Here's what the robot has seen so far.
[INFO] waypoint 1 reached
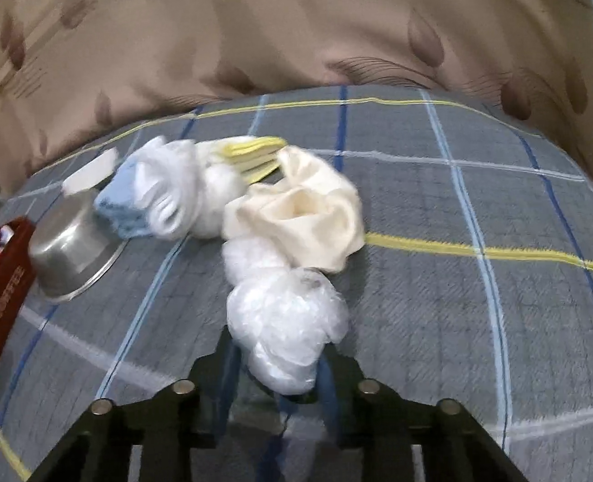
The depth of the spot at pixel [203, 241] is 0.186 metres.
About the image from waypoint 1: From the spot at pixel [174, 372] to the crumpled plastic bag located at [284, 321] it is 0.070 metres.
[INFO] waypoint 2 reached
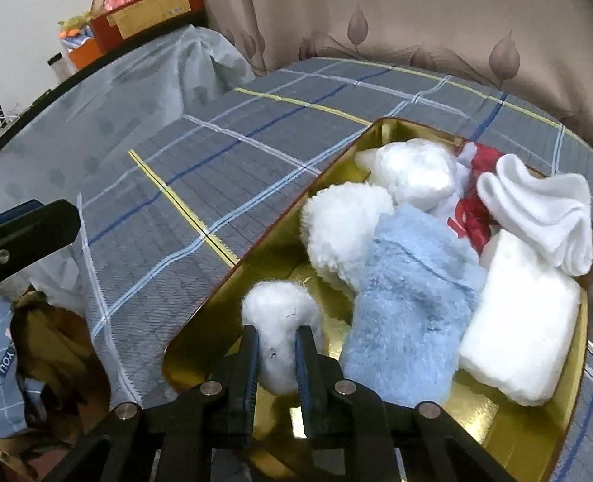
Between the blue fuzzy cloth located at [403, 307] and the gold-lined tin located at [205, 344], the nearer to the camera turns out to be the blue fuzzy cloth.
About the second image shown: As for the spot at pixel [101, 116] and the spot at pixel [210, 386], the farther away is the spot at pixel [101, 116].
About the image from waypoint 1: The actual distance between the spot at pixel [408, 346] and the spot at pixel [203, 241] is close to 0.145 metres.
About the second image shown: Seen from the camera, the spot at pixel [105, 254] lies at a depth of 0.223 metres.
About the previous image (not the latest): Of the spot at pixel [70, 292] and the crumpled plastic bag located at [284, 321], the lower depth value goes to the crumpled plastic bag located at [284, 321].
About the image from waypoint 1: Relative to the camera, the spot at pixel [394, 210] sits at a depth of 0.186 metres.
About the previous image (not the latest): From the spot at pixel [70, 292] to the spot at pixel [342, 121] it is 0.309 metres.
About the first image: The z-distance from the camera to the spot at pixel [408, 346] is 0.119 metres.
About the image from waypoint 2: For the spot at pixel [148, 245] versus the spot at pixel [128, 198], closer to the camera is the spot at pixel [148, 245].
